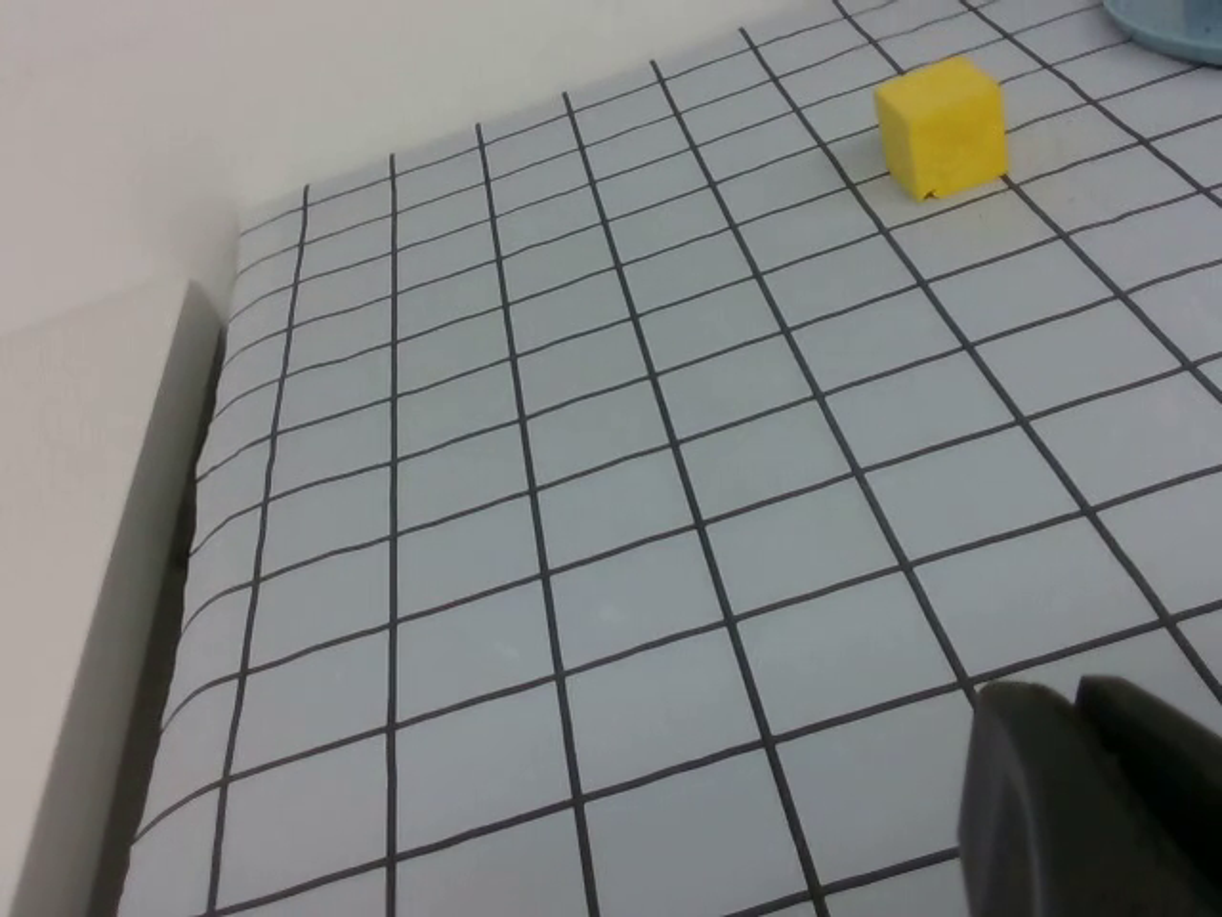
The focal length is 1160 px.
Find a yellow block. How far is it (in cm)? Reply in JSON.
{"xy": [940, 113], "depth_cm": 40.9}
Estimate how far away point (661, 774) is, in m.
0.276
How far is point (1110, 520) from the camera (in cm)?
29.6
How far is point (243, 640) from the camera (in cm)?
35.5
